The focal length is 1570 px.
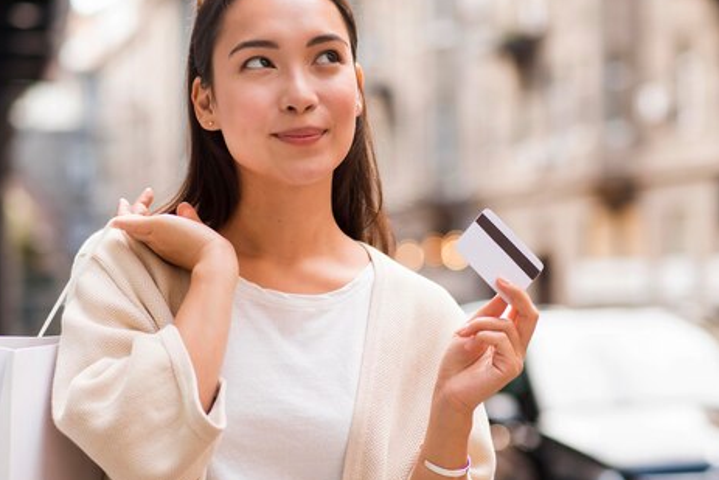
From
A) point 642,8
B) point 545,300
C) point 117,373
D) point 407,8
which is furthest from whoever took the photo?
point 407,8

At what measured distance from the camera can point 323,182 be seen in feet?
7.86

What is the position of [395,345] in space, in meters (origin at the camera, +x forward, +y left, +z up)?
(2.34, -0.05, -0.16)

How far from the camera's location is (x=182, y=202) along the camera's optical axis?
2392mm

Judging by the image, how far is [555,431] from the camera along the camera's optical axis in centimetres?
841

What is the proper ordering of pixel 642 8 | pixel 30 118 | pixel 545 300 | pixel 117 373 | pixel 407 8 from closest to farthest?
1. pixel 117 373
2. pixel 642 8
3. pixel 545 300
4. pixel 407 8
5. pixel 30 118

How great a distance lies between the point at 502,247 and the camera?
222 centimetres

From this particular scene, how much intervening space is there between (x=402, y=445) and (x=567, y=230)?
1375 inches

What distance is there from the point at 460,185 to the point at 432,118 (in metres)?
2.41

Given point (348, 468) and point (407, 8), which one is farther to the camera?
point (407, 8)

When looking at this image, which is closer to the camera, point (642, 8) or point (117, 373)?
point (117, 373)

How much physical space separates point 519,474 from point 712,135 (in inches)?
845

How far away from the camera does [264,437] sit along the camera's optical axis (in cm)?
222

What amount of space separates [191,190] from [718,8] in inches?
1064

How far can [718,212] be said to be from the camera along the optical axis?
2955cm

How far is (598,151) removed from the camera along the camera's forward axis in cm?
3367

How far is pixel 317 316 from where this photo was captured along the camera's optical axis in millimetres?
2327

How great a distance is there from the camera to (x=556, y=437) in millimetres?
8347

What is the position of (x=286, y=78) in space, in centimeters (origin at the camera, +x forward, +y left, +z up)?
(225, 10, 23)

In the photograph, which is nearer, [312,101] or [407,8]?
[312,101]

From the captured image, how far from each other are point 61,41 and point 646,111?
735 inches

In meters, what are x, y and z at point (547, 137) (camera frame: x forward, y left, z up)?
(37.90, -4.55, 2.48)

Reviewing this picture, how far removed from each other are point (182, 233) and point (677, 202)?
29666 millimetres
